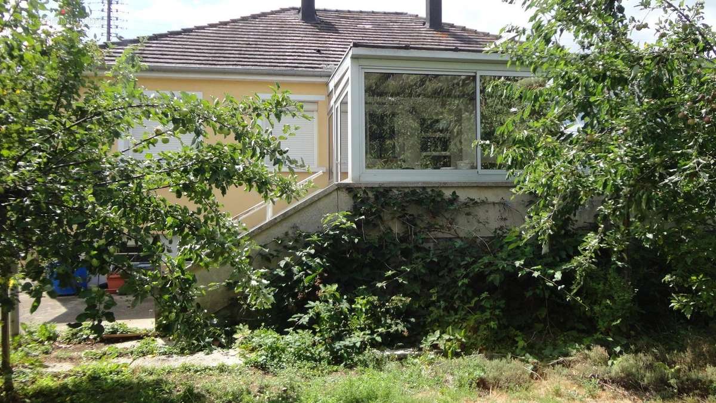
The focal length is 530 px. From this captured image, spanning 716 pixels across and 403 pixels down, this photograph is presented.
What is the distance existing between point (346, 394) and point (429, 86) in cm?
549

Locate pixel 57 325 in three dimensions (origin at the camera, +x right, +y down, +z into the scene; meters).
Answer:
(-4.48, 1.84, 7.82)

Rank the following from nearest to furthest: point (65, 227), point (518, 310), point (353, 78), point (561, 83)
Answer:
1. point (65, 227)
2. point (561, 83)
3. point (518, 310)
4. point (353, 78)

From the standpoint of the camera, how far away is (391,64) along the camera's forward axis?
815 centimetres

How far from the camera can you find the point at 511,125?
18.2ft

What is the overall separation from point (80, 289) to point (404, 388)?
2.77 m

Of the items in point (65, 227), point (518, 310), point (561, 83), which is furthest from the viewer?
point (518, 310)

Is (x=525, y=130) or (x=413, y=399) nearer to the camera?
(x=413, y=399)

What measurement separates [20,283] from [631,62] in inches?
195

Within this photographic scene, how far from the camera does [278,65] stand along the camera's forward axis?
11.8 meters

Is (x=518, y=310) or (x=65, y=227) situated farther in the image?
(x=518, y=310)

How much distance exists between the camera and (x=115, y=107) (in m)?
4.12

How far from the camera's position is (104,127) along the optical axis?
4.15m

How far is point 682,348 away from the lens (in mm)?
5539

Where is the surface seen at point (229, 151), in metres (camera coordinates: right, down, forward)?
(-1.09, -0.42, 4.44)

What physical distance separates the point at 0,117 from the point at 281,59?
887 cm

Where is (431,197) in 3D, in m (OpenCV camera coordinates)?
(1.07, -0.05, 7.62)

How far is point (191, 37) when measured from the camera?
507 inches

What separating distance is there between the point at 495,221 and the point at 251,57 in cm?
706

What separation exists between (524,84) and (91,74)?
5873 millimetres

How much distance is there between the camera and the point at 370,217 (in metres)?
7.46

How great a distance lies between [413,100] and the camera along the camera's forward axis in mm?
8445

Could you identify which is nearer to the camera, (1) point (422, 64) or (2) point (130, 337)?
(2) point (130, 337)
